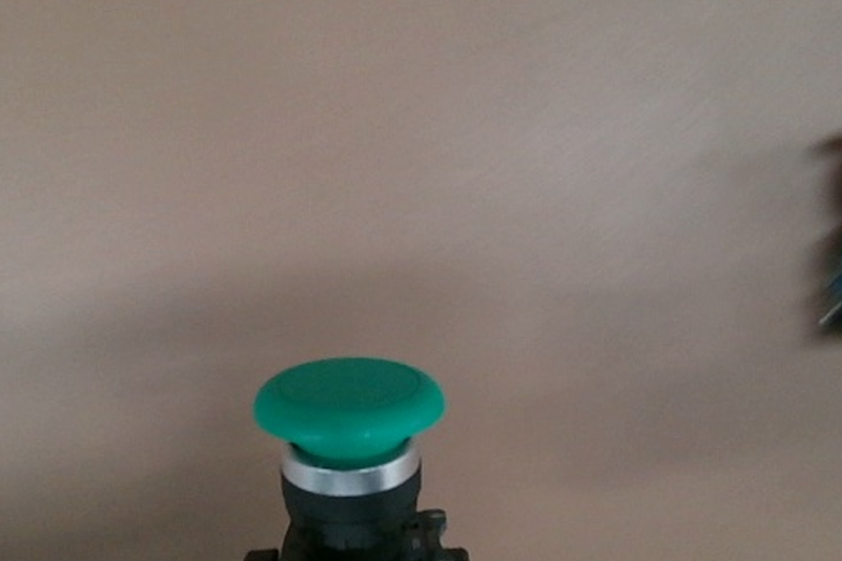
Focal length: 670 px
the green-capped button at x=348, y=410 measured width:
3.7 cm
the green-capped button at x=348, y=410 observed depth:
13.1 cm
